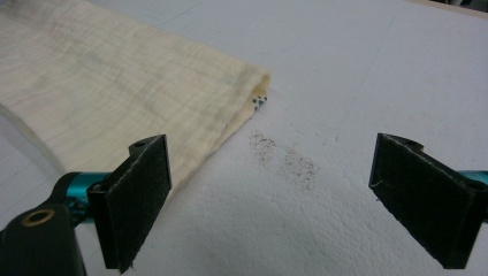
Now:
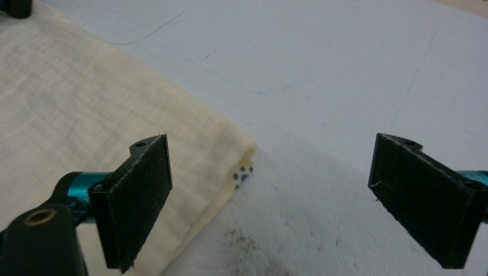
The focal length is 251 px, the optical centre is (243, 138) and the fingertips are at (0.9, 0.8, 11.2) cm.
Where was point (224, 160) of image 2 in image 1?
[247, 83]
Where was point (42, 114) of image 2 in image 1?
[90, 67]
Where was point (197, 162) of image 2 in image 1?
[225, 90]
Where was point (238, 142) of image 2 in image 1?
[258, 69]
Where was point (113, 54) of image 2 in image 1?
[148, 27]
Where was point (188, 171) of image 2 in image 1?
[219, 95]
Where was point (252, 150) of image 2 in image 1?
[268, 77]
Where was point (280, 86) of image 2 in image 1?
[280, 49]
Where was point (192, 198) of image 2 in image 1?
[222, 115]
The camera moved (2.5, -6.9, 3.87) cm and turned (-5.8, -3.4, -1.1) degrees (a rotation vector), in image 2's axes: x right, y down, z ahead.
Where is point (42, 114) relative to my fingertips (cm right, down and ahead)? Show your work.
In image 1: (90, 67)
Lens distortion: small
Corrected for the turn = (90, 67) rotated by (5.8, 3.4, 1.1) degrees = (107, 39)
Disparity in y = 39 - 114 = -75 px
Pixels from centre = 39 - 138 = -99 px
Depth = (focal length * move down - pixels from centre * move ahead) / disparity = (251 * (-6.9) - (-99) * 3.87) / (-75) = (-1731.9 - (-383.13)) / (-75) = -1348.77 / (-75) = 18.0 cm
Right of the camera ~ -14.6 cm
Down from the camera ~ -1.8 cm
From the fingertips = (right, down, depth) - fingertips = (-14.6, -1.8, 18.0) - (0.9, 0.8, 11.2) = (-15.5, -2.6, 6.8) cm
If I closed now, would that point be between the fingertips? no
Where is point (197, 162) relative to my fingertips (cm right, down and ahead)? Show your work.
In image 1: (225, 90)
Lens distortion: small
Corrected for the turn = (225, 90) rotated by (5.8, 3.4, 1.1) degrees = (241, 63)
Disparity in y = 63 - 162 = -99 px
Pixels from centre = 63 - 138 = -75 px
Depth = (focal length * move down - pixels from centre * move ahead) / disparity = (251 * (-6.9) - (-75) * 3.87) / (-99) = (-1731.9 - (-290.25)) / (-99) = -1441.65 / (-99) = 14.6 cm
Right of the camera = (x - centre x) * depth / focal length = (197 - 243) * 14.6 / 251 = -2.7 cm
Down from the camera = (y - centre y) * depth / focal length = (162 - 138) * 14.6 / 251 = 1.4 cm
From the fingertips = (right, down, depth) - fingertips = (-2.7, 1.4, 14.6) - (0.9, 0.8, 11.2) = (-3.6, 0.6, 3.4) cm
If I closed now, would that point be between the fingertips? no
